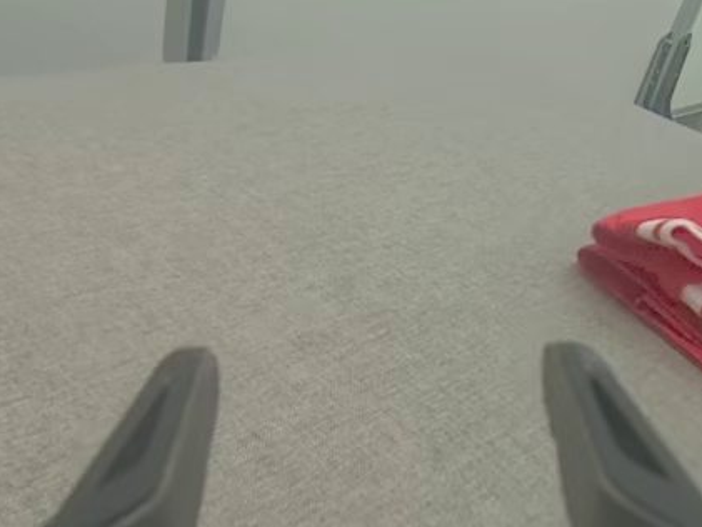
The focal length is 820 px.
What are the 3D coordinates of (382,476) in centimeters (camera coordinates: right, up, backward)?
(0.8, -5.2, -20.1)

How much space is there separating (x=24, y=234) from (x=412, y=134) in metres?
0.20

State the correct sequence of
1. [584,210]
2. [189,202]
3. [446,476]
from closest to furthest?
[446,476] → [189,202] → [584,210]

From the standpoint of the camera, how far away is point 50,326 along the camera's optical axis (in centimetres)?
22.0

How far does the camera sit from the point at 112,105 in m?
0.35

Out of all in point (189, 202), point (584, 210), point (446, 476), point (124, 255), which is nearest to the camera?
point (446, 476)

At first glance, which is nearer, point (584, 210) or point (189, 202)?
point (189, 202)

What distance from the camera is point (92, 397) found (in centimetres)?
20.1

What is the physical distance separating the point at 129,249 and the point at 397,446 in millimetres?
106

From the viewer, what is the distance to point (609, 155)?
435mm

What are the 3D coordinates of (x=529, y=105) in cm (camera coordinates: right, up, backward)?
(10.4, 9.1, -47.7)

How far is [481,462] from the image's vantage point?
0.700 feet

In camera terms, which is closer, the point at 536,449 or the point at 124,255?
the point at 536,449

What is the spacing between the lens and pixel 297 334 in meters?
0.24

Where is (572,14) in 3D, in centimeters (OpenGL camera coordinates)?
(31.3, 35.1, -115.5)

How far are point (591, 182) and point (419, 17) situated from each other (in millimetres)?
616

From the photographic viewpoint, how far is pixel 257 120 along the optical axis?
37.3cm

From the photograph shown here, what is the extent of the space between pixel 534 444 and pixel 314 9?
2.313 feet

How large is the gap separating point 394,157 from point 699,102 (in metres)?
1.23

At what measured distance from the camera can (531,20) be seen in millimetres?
1102

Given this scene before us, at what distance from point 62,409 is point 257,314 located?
2.56 inches

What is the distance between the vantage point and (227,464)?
0.632 ft

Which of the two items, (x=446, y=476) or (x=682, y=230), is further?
(x=682, y=230)
